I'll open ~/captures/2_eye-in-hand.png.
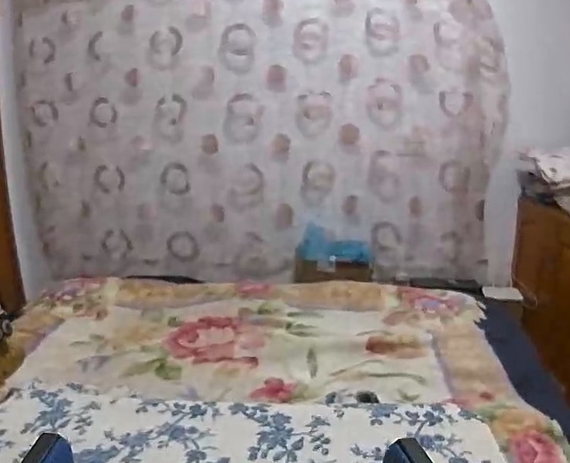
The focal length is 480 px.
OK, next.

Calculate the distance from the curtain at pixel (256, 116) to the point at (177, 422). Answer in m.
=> approximately 1.75 m
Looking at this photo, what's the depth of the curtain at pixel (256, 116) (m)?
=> approximately 2.03 m
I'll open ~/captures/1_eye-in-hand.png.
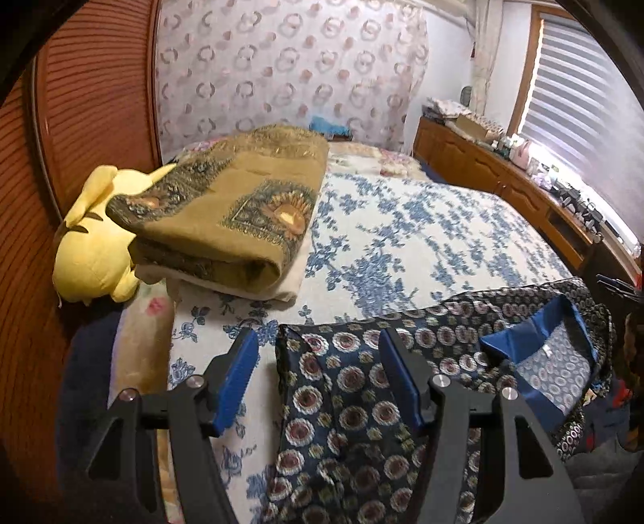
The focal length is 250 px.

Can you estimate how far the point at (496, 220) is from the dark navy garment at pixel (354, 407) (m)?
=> approximately 0.48 m
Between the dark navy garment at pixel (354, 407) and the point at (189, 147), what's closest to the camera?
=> the dark navy garment at pixel (354, 407)
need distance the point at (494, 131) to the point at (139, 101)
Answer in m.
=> approximately 2.23 m
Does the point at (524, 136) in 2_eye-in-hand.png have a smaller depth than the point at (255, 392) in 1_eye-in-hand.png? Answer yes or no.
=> no
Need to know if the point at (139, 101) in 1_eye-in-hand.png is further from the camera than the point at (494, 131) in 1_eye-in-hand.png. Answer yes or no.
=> no
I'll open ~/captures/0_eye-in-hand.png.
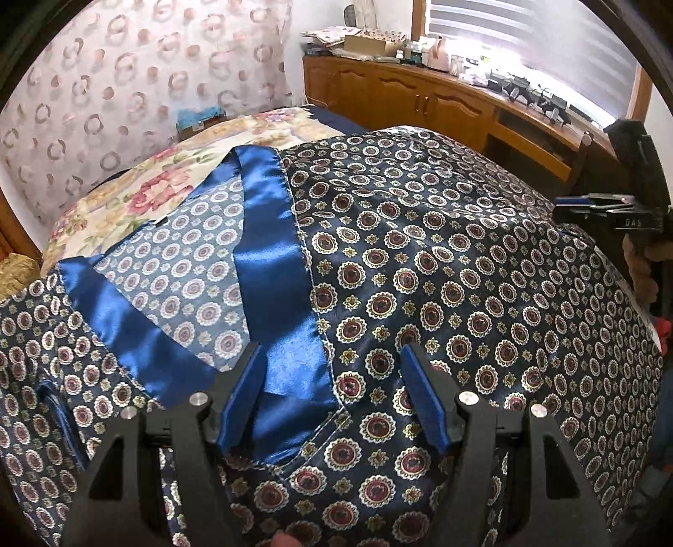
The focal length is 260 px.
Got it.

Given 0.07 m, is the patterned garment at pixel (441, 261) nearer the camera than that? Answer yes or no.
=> no
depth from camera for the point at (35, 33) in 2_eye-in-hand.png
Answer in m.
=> approximately 1.91 m
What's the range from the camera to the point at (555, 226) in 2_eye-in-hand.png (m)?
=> approximately 1.72 m
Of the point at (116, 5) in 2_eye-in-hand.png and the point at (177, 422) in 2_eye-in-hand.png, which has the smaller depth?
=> the point at (177, 422) in 2_eye-in-hand.png
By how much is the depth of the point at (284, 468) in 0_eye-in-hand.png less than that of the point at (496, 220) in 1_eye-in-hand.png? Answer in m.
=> 0.31 m
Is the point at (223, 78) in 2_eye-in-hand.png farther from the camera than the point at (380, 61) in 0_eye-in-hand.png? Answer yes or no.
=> yes
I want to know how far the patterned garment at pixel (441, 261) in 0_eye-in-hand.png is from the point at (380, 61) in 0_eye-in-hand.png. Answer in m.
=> approximately 1.58 m
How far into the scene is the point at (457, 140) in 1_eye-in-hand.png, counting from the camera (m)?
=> approximately 1.54 m
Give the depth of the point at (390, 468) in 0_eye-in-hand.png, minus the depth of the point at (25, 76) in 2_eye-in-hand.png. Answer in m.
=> -1.87 m
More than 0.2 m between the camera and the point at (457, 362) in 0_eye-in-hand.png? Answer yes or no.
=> no
